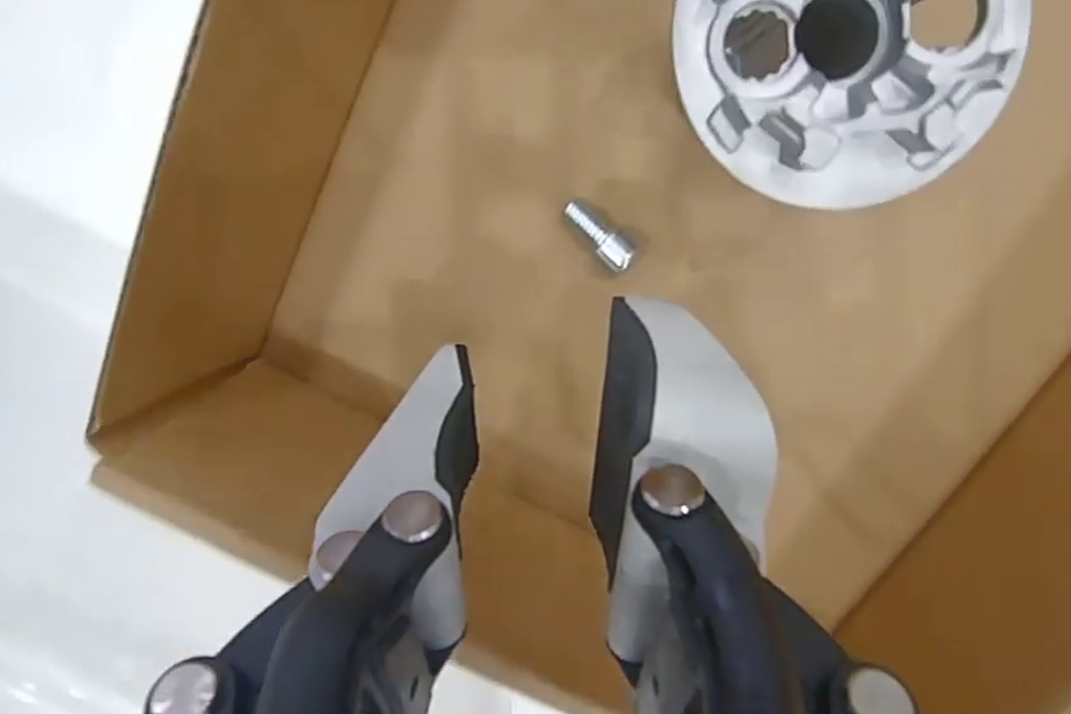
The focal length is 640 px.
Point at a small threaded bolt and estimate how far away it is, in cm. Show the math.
Pixel: (615, 250)
Edges: (568, 202), (630, 264)
Span in the image = √((630 - 568)² + (264 - 202)²) = 88 px
Actual span ≈ 2.3 cm
Distance = focal length × actual span / span in the image = 640 × 2.3 / 88 = 16.7 cm
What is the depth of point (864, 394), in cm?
17.9
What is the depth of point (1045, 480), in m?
0.16
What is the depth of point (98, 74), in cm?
17.2
